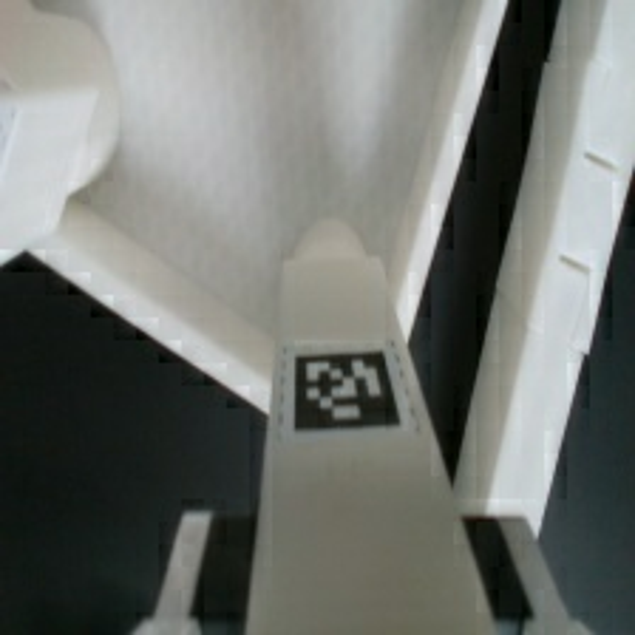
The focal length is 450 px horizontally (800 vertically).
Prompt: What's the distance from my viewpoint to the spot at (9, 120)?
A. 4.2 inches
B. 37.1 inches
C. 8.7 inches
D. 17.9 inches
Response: A

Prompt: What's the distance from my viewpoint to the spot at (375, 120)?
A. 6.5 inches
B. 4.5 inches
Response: A

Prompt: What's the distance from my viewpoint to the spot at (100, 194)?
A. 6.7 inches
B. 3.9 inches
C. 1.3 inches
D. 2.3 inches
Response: A

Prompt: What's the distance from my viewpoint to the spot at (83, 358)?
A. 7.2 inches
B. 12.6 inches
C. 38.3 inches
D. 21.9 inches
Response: A

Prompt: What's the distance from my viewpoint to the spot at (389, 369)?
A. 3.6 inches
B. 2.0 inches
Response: A

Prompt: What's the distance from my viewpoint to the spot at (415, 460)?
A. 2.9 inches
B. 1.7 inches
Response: A

